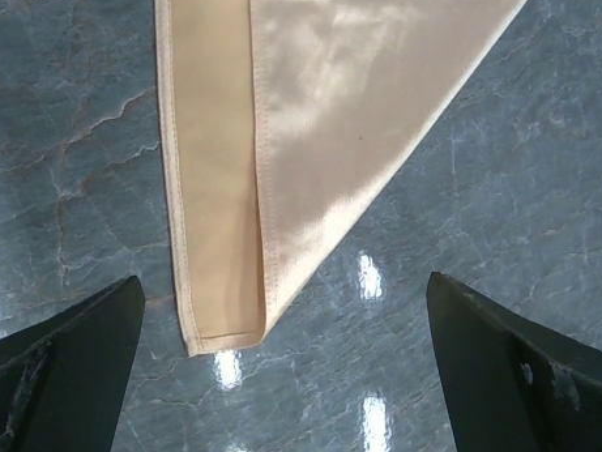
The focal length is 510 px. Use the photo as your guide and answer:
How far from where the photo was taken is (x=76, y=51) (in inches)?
8.88

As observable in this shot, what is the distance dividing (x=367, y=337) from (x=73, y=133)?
0.215 m

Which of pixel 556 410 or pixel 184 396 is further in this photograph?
pixel 184 396

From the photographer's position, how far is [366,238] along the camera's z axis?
1.055 feet

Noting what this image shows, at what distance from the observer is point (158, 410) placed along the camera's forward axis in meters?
0.277

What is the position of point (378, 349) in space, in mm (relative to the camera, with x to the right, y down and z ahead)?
(51, 82, 343)

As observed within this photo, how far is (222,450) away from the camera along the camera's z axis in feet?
0.986

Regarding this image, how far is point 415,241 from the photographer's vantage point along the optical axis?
0.341m

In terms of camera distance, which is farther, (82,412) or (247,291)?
(247,291)

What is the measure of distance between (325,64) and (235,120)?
0.062m

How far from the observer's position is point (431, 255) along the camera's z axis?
0.350 m

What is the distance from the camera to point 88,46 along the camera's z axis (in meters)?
0.228

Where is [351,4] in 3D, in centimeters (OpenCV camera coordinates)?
(2.8, -12.4, 28.6)

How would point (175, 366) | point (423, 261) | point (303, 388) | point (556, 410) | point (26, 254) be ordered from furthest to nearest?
point (423, 261), point (303, 388), point (175, 366), point (26, 254), point (556, 410)

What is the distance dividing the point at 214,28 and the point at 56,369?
0.665 ft

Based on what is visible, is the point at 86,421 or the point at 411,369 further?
the point at 411,369

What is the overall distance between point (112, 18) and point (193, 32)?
38 millimetres

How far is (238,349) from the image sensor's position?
0.960 feet

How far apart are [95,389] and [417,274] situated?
266mm

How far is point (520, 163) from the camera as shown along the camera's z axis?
375 mm

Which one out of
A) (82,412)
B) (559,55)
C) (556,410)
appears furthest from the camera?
(559,55)

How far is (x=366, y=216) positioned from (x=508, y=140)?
129 millimetres

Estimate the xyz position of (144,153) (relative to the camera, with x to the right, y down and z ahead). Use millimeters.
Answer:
(-77, -35, 248)
